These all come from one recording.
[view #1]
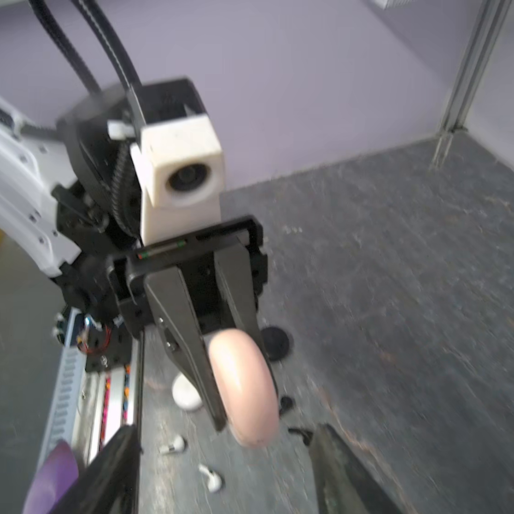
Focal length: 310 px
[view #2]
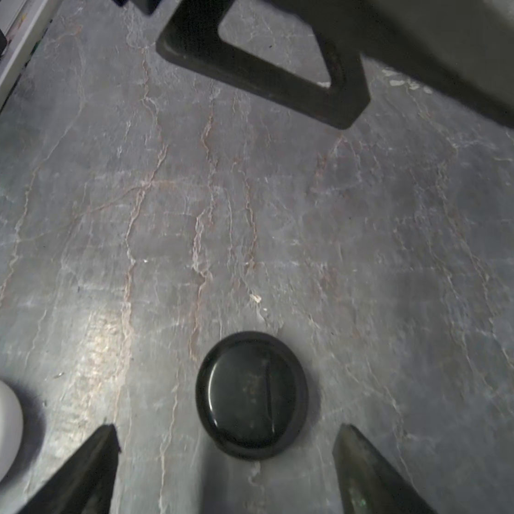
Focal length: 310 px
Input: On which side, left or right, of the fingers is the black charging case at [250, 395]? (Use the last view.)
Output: right
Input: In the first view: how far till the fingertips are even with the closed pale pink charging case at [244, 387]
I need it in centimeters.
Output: 3.3
